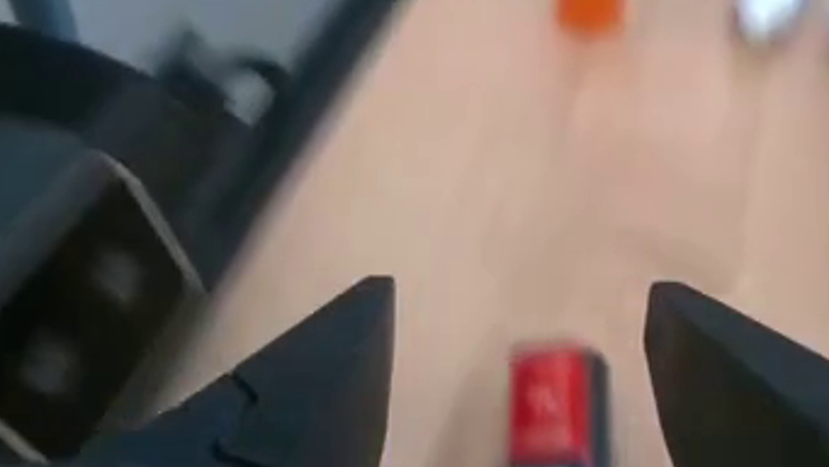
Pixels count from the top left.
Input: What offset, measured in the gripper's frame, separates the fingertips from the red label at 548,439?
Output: Move the gripper 0.3 cm to the right, 3.1 cm down and 1.0 cm forward.
